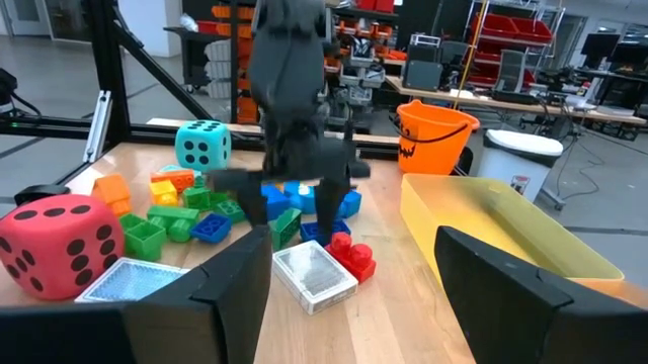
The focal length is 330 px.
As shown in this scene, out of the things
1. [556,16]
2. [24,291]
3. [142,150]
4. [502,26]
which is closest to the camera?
[24,291]

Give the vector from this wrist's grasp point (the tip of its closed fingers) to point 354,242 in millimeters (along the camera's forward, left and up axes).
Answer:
(354, -31, -64)

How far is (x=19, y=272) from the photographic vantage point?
1.000ft

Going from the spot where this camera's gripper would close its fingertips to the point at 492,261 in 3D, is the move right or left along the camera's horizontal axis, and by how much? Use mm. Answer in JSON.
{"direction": "right", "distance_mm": 29}

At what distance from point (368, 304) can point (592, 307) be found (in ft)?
1.073

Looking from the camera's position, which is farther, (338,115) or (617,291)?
(338,115)

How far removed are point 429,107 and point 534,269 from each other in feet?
2.307

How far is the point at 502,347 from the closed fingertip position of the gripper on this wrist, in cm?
5.0

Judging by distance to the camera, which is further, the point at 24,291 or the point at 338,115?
the point at 338,115

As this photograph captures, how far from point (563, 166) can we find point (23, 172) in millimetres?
4577

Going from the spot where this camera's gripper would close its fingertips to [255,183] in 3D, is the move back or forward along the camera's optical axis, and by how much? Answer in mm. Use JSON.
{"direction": "forward", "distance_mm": 222}

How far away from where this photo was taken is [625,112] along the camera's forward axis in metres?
2.406

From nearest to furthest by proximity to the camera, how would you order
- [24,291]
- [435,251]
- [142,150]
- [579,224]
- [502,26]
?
[435,251], [24,291], [142,150], [579,224], [502,26]

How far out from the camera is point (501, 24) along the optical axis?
162.42 inches

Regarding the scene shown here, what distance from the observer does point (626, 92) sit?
4.436 metres

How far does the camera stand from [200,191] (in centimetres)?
48.0

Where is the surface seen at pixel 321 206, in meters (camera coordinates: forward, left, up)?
(0.401, 0.005, -0.028)

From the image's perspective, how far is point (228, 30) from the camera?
2559mm

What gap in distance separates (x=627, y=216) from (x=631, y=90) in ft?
10.090

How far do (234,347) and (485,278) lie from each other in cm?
6.0

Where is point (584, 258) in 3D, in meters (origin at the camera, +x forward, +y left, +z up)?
(0.396, -0.317, -0.092)

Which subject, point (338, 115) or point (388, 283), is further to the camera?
point (338, 115)

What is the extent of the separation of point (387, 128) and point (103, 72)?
234.7 centimetres

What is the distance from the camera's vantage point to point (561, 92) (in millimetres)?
2559

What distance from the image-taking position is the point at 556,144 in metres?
2.031

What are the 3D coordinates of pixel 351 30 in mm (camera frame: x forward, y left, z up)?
(2040, -163, 957)

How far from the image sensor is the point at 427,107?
726 mm
